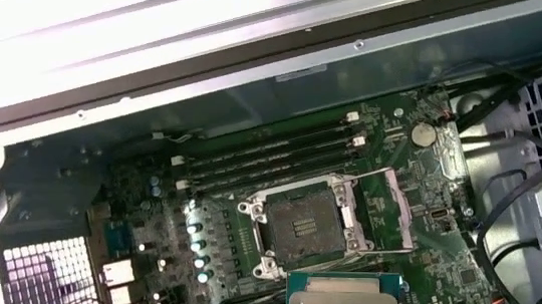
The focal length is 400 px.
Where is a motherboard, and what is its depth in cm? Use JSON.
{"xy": [357, 187], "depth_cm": 33.5}
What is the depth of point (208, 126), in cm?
31.3
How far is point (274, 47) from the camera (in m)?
0.188
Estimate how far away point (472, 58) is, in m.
0.285
